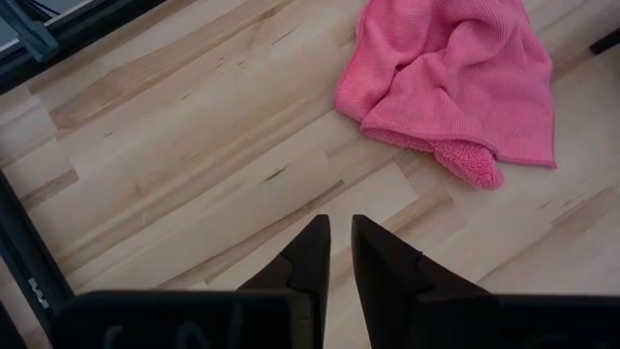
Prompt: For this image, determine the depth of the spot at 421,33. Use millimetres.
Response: 286 mm

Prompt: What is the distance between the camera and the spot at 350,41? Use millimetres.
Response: 303 mm

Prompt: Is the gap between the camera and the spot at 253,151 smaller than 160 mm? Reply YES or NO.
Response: NO

